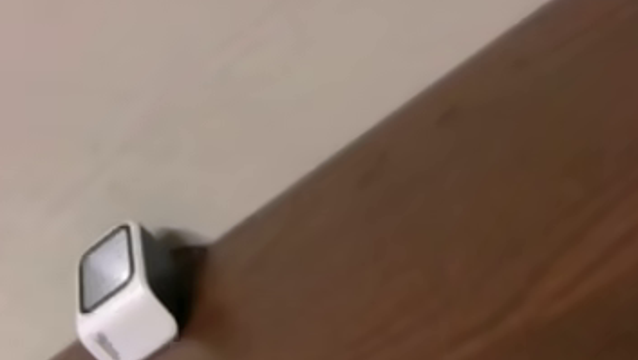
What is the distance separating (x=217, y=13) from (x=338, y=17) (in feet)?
0.373

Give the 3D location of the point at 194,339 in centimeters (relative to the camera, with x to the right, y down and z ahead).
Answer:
(-10.9, 13.9, 50.1)

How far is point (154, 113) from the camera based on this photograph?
0.584m

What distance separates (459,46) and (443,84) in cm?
4.0

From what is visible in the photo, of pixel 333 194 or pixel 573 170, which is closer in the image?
pixel 573 170

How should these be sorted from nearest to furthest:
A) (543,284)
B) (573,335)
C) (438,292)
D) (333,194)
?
(573,335)
(543,284)
(438,292)
(333,194)

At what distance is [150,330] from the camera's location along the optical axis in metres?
0.511

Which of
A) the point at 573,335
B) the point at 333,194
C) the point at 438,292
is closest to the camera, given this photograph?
the point at 573,335

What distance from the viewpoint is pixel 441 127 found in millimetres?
524

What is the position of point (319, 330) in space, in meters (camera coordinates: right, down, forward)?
(0.000, 0.105, 0.404)

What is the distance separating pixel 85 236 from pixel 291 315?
30.1 cm

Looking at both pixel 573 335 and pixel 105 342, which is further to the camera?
pixel 105 342

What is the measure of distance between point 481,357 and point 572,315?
0.163 feet

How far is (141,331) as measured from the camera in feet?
1.677

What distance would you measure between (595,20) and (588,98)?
115 millimetres

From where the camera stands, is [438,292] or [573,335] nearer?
[573,335]

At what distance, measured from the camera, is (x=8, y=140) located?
0.578 metres

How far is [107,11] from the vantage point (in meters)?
0.547

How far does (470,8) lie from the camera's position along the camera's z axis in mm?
581

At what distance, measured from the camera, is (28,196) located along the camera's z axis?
60.2cm

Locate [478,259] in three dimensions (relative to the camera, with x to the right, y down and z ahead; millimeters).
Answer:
(99, 50, 364)

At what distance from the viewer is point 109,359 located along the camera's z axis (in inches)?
20.44

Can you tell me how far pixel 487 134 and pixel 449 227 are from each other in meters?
0.102
